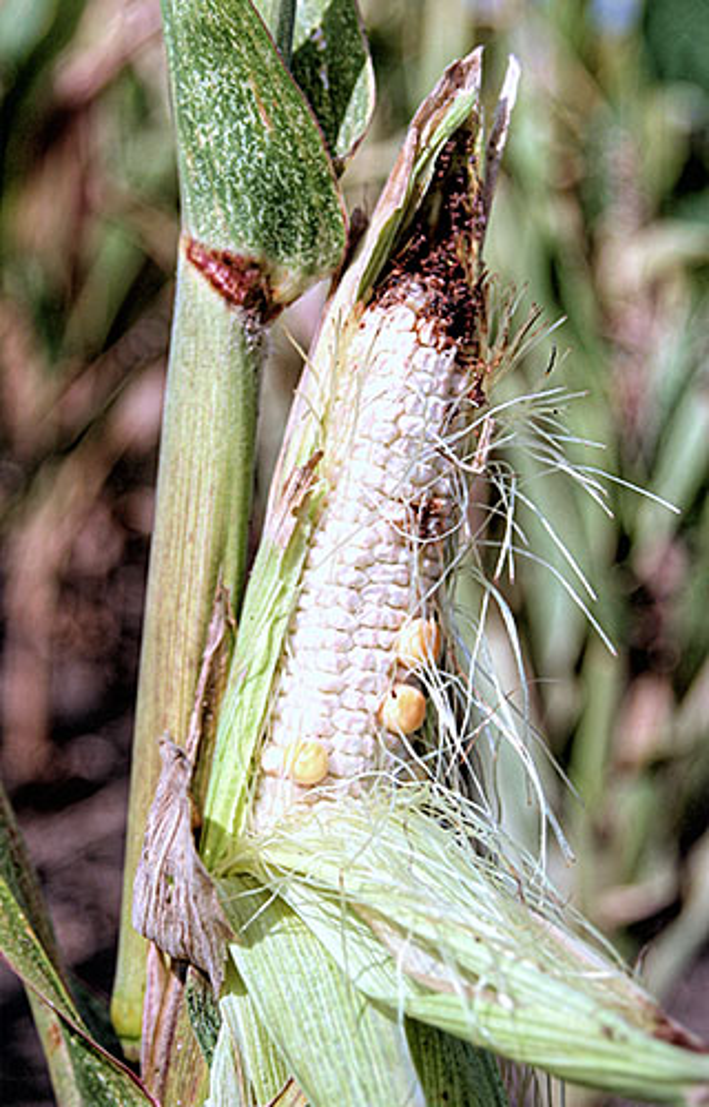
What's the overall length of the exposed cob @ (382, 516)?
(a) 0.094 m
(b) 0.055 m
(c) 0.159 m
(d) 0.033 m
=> c
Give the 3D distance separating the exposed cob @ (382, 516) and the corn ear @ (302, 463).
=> 0.024 m.
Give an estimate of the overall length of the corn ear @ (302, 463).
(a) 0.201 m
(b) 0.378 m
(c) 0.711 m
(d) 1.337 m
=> a
